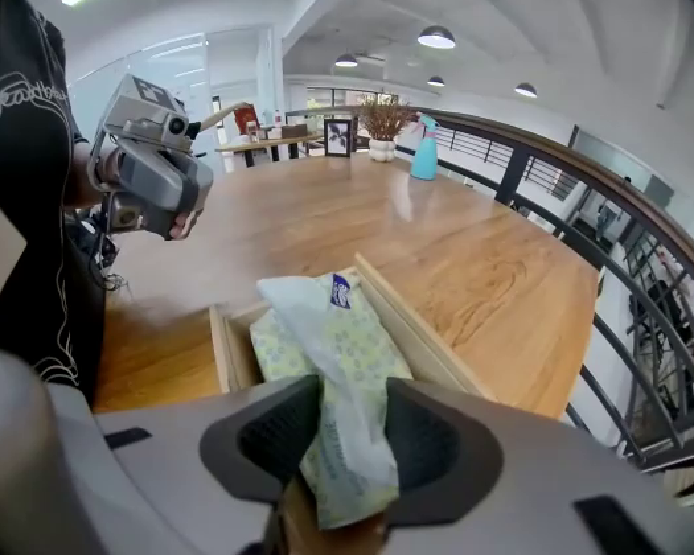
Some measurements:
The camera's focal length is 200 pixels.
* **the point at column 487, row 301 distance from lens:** 28.8 cm
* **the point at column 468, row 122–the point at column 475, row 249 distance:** 81.5 cm
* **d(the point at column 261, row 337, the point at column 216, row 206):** 56.6 cm
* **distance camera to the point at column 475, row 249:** 39.0 cm
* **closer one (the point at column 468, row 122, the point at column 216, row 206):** the point at column 216, row 206
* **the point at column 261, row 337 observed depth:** 14.1 cm
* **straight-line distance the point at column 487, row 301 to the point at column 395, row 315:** 23.3 cm
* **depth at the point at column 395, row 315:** 15.6 cm
